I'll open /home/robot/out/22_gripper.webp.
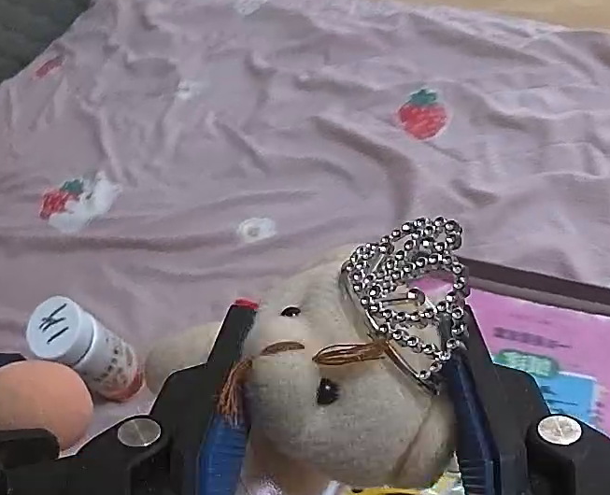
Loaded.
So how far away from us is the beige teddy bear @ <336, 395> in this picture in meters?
0.095
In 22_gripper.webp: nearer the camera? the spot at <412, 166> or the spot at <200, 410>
spot at <200, 410>
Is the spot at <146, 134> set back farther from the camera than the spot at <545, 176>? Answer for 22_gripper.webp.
Yes.
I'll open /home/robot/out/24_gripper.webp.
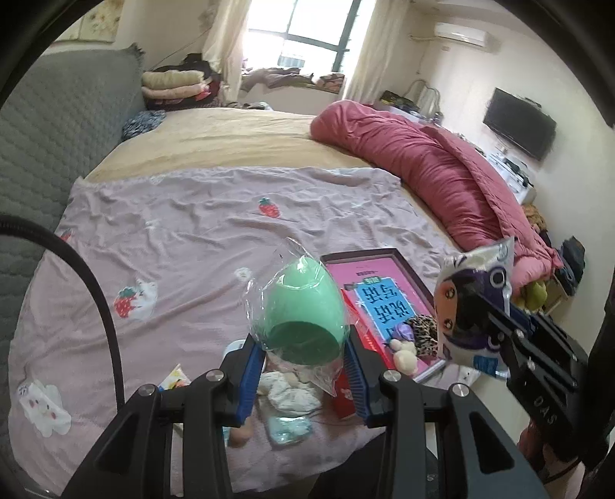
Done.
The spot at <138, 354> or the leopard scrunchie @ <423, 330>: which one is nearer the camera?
spot at <138, 354>
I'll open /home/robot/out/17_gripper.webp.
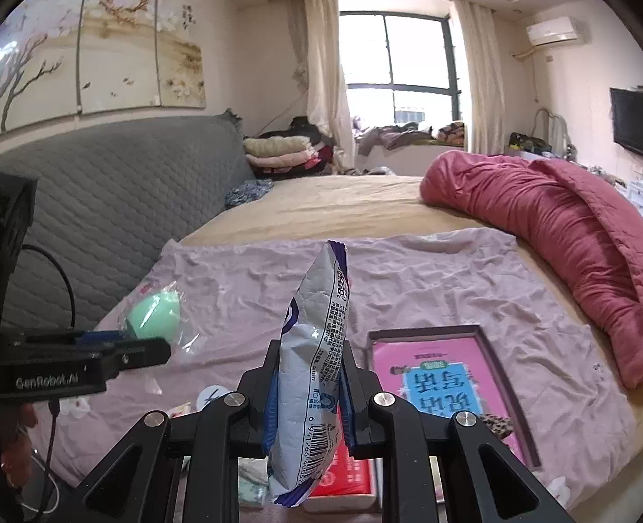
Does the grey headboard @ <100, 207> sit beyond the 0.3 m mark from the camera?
Yes.
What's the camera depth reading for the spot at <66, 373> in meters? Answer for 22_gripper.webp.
0.219
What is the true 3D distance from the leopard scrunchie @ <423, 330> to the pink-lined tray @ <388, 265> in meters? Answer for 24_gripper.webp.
0.202
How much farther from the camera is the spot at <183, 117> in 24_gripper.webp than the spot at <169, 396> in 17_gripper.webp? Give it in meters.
0.770
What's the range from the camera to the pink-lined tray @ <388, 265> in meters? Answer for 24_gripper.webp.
0.559
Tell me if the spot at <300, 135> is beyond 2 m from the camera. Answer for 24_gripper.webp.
No.
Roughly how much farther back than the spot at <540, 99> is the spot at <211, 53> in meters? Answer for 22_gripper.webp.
0.159
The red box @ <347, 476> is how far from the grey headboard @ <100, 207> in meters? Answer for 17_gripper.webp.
0.944
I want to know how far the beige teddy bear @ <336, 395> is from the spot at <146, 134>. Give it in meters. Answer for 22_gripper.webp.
0.632
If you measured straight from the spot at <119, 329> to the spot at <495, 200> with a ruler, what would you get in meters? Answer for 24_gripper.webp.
1.053
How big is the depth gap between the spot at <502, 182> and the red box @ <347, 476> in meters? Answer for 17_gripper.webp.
0.670
